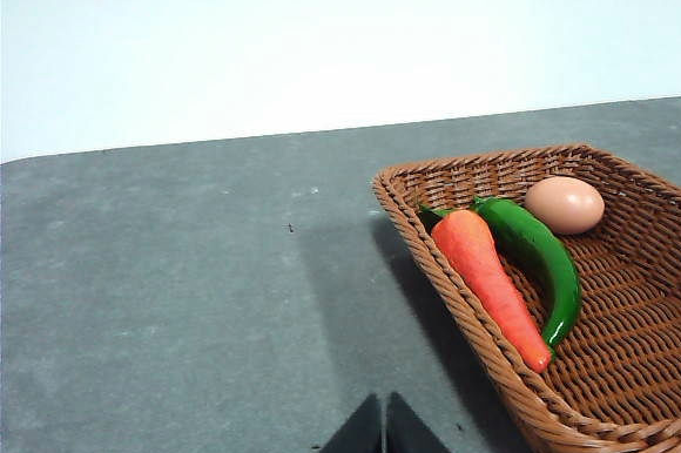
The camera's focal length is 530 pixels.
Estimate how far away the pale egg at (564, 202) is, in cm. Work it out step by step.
Actual size ≈ 5.3 cm
Endpoints: (540, 181), (593, 226)
Size in the image = √((593 - 540)² + (226 - 181)²) = 70 px
Distance from the camera = focal length · actual size / size in the image = 530 · 5.3 / 70 = 40.1 cm
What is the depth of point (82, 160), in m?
0.661
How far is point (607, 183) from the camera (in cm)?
42.1
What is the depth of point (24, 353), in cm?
34.3
